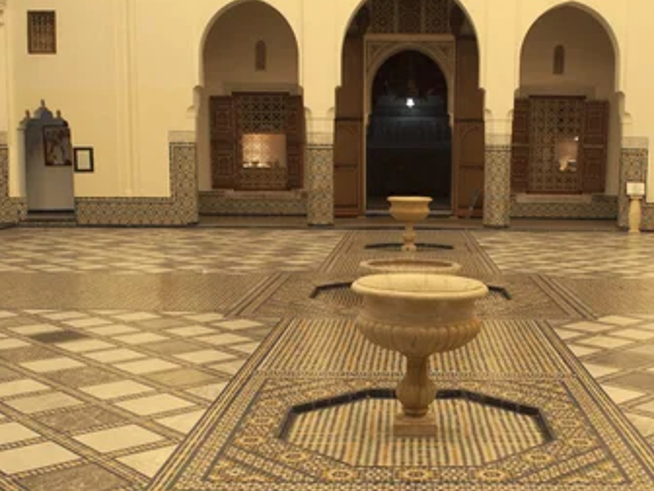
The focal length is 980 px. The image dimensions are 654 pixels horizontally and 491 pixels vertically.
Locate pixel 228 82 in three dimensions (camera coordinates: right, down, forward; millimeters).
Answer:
(-1336, -2225, 13811)

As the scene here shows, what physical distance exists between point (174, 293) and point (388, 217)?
288 inches

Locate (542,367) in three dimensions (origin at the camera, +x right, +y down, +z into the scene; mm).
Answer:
(970, 549, 4354)

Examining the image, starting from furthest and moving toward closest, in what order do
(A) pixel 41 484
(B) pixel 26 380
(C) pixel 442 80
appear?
(C) pixel 442 80, (B) pixel 26 380, (A) pixel 41 484

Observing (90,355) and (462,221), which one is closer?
(90,355)

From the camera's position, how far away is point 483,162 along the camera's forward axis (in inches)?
520

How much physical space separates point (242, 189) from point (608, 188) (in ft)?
16.8

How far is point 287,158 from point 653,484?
37.2ft

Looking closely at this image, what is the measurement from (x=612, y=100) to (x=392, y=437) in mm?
11121

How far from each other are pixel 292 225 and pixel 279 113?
2.13 m

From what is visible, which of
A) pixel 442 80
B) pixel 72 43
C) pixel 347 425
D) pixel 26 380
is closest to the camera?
pixel 347 425

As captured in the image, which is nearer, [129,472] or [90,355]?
[129,472]

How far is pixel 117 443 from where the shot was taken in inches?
130

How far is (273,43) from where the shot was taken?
1367cm

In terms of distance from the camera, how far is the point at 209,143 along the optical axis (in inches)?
545

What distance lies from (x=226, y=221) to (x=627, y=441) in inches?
400

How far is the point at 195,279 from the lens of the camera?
730cm

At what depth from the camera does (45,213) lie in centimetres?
1388

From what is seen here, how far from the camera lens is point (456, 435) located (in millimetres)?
3372

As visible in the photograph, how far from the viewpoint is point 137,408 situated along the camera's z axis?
147 inches

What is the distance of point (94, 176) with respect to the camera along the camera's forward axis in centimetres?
1220

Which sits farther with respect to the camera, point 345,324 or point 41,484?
point 345,324

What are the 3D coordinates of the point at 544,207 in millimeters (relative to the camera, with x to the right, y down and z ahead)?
(3041, -536, 13618)
